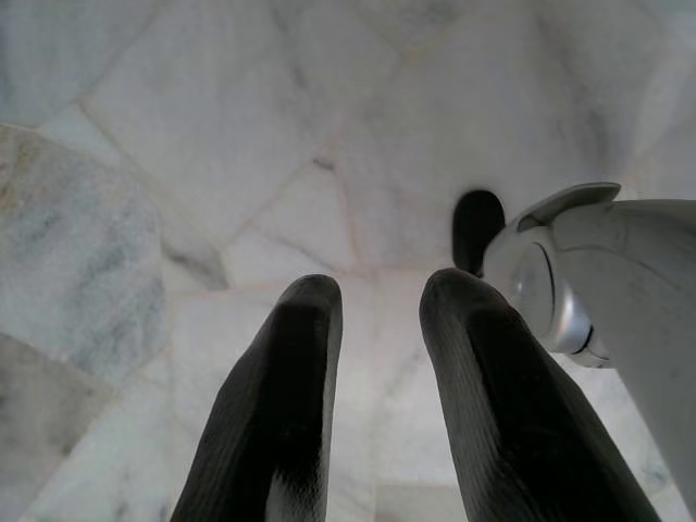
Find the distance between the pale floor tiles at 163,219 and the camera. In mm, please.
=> Close to 689 mm.
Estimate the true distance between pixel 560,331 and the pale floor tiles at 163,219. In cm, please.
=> Around 60.9 cm.
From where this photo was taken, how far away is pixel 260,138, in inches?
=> That's 25.9 in.
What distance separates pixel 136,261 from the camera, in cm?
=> 70.2 cm from the camera.
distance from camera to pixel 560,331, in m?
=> Roughly 0.256 m from the viewpoint.
